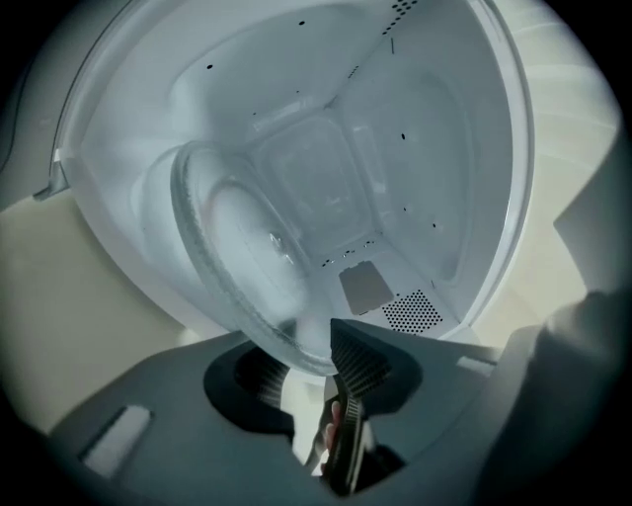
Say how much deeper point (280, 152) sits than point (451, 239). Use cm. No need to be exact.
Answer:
10 centimetres
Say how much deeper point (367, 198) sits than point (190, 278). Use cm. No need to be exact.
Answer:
23 centimetres
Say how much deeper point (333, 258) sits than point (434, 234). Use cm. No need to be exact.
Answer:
16 centimetres
